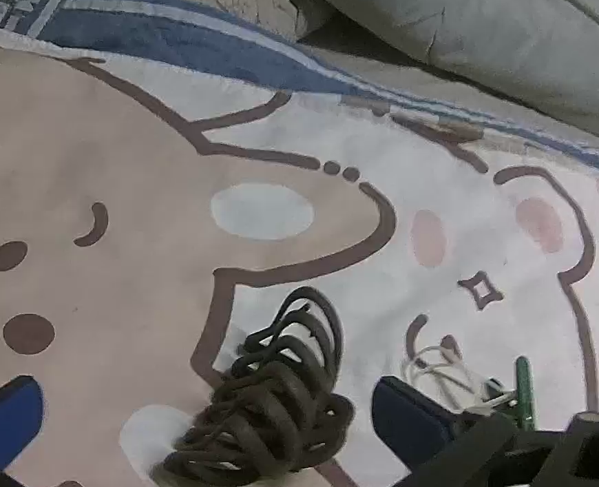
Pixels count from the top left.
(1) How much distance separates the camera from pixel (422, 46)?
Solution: 21.0 inches
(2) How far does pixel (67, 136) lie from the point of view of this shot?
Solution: 12.1 inches
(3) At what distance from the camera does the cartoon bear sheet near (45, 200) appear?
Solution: 10.6 inches
